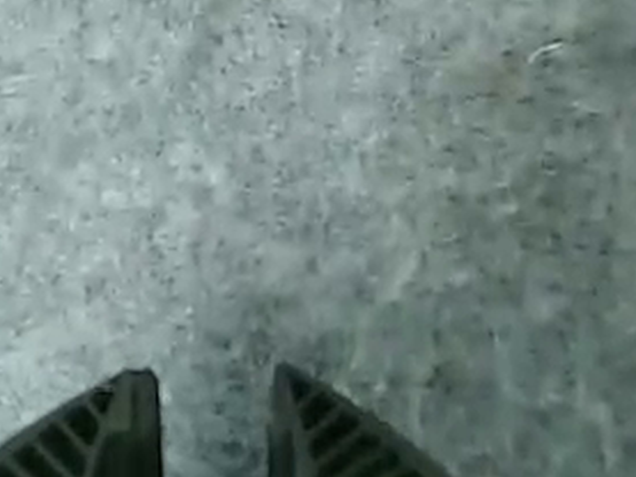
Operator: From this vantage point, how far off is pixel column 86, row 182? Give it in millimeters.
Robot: 163
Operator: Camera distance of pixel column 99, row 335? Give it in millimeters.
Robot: 157
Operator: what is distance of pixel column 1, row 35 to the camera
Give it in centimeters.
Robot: 17.0
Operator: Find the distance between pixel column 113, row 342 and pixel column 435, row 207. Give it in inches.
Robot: 2.1
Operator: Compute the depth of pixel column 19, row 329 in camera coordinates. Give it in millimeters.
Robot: 158
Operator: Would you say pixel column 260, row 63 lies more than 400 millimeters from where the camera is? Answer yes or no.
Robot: no
